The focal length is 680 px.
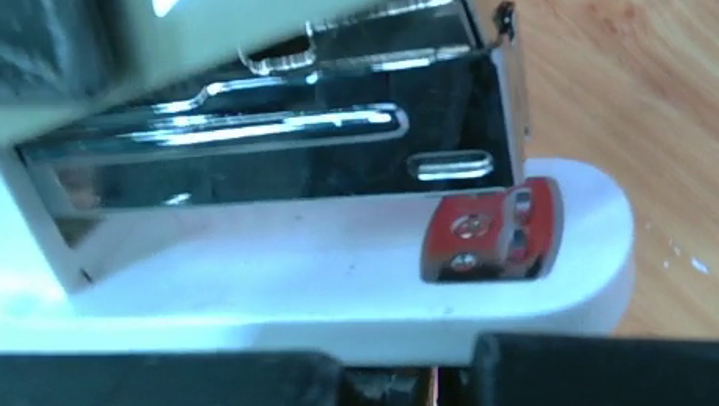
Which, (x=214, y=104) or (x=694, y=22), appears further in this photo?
(x=694, y=22)

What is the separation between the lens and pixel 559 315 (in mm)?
66

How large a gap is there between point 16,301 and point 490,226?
5.5 centimetres

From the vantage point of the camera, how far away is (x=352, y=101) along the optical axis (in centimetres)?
6.8

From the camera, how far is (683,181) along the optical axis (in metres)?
0.285

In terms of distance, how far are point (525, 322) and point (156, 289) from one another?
0.139 ft

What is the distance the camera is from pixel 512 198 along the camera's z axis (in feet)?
0.257

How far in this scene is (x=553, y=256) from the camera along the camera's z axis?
0.071 meters

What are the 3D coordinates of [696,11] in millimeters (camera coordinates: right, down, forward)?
(159, -90, 296)

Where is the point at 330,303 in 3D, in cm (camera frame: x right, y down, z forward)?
(-0.3, 1.0, 7.3)

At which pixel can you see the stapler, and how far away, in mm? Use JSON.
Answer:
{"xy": [250, 304], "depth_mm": 75}

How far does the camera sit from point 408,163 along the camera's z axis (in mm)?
71

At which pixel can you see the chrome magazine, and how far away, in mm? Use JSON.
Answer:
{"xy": [266, 154], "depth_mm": 73}

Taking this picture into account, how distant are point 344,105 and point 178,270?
1.20 inches

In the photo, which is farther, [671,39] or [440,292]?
[671,39]

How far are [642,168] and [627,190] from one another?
12 mm

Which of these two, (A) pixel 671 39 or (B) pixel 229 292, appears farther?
(A) pixel 671 39

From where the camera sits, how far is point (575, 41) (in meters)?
0.322

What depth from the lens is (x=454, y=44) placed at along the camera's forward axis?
0.063 m
